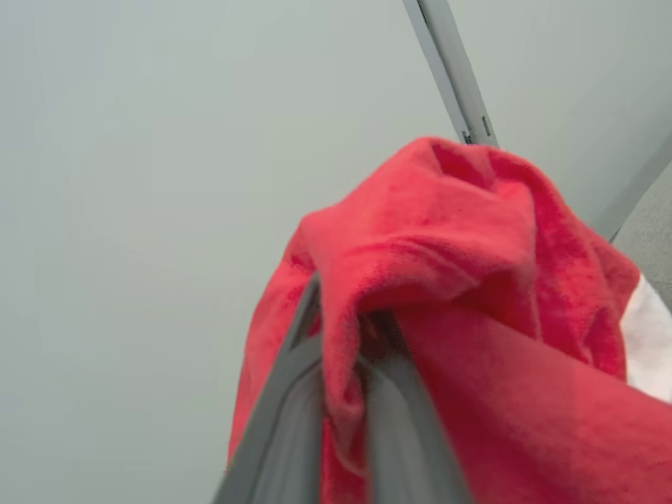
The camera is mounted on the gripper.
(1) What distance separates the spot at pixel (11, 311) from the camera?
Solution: 16.7 inches
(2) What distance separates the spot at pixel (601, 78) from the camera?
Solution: 36.5 inches
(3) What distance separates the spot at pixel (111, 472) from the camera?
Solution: 19.2 inches
